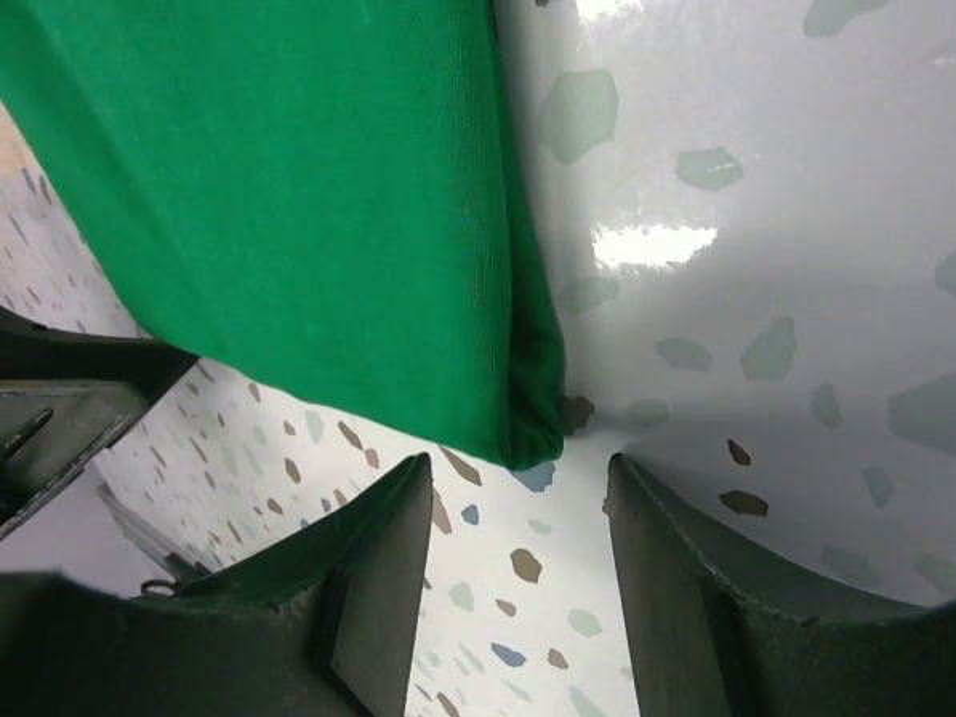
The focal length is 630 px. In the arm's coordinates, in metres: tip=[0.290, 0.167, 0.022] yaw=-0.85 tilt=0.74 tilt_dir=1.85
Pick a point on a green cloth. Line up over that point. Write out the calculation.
Green cloth: at (285, 176)
Where the gripper would land: (524, 465)
Gap right in the picture ≈ -0.067 m
Gap up in the picture ≈ 0.059 m
Picture right, in the arm's axes = (cos(yaw), sin(yaw)) = (cos(-0.85), sin(-0.85)) = (0.660, -0.751)
Picture up, in the arm's axes = (-sin(yaw), cos(yaw)) = (0.751, 0.660)
Move = gap right * picture right + gap up * picture up = -0.067 * (0.660, -0.751) + 0.059 * (0.751, 0.660) = (0.000, 0.089) m
Target = tip + move = (0.290, 0.167) + (0.000, 0.089) = (0.290, 0.256) m
Distance to move = sqrt(0.000^2 + 0.089^2) = 0.089 m
Lined up already (within 0.02 m)? 0.089 >= 0.02, so no
